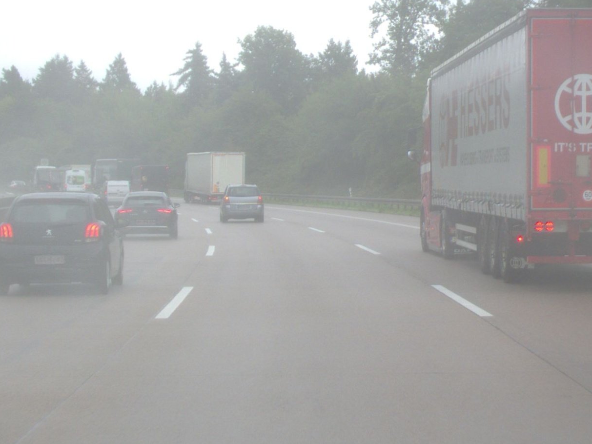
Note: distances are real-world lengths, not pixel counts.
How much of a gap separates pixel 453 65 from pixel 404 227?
2.27m

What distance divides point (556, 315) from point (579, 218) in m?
1.31

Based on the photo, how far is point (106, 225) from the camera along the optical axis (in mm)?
21895

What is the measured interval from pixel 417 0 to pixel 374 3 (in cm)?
59

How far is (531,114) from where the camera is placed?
22371mm

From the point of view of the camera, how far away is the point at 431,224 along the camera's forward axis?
22385 mm

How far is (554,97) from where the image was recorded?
22038 millimetres

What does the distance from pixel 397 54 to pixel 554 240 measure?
3.25m

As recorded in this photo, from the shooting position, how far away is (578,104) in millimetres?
22123

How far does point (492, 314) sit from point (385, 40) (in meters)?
4.60

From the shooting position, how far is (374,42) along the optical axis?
22.3 metres

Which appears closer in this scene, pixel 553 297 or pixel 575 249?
pixel 553 297

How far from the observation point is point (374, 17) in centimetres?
2242

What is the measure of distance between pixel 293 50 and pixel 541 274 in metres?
4.46

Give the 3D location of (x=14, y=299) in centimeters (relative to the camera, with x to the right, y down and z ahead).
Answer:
(-366, 100, 2191)

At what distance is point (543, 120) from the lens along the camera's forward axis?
22.3 m

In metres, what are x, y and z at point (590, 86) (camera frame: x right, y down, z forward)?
(3.93, -1.80, 22.17)

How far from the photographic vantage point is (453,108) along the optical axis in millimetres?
22422

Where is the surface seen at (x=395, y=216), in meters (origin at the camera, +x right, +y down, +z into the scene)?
(1.34, -0.08, 22.50)

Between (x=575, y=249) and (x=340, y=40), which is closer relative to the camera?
(x=340, y=40)

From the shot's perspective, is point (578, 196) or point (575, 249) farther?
point (575, 249)
